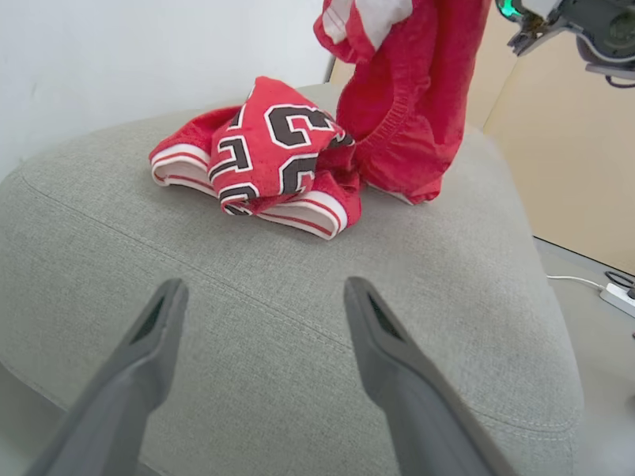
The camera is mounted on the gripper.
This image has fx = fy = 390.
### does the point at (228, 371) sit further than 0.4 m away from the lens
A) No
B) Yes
A

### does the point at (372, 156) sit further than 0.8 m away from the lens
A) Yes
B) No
B

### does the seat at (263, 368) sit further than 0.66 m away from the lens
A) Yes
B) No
B

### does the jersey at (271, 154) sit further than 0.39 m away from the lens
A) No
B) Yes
A

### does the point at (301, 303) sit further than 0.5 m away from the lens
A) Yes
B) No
B

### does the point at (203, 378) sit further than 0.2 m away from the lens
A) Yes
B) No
A

